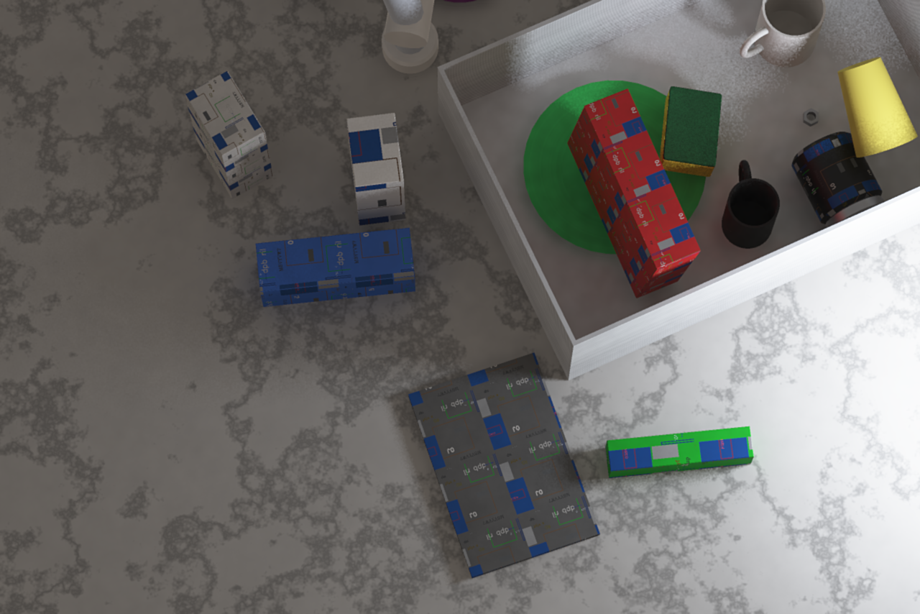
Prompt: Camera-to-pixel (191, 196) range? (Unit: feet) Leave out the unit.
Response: 12.8

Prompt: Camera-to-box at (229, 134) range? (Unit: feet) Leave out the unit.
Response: 12.2

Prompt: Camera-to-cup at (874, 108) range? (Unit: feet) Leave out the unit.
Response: 12.3

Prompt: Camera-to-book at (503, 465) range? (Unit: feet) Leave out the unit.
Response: 12.4

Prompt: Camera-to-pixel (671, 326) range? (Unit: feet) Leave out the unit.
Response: 12.5

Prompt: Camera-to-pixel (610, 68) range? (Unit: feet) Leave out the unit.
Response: 12.9

